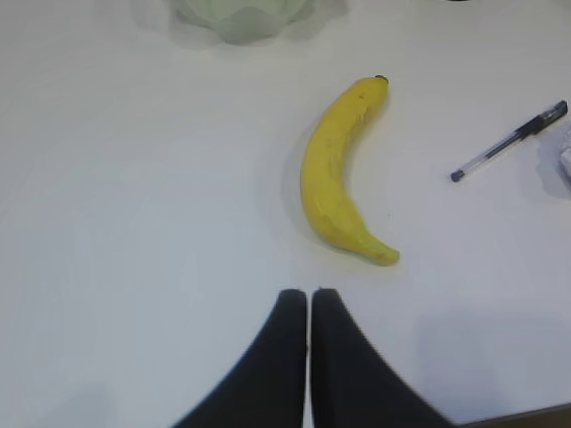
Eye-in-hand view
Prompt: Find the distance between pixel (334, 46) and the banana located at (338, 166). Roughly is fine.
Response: 20 centimetres.

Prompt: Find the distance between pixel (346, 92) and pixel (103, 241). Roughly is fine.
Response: 24 centimetres.

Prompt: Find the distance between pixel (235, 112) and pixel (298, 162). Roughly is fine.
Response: 9 centimetres.

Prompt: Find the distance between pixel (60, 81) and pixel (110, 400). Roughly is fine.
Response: 33 centimetres.

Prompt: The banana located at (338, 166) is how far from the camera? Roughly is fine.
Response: 39 centimetres.

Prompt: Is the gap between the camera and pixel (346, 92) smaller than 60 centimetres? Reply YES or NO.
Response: YES.

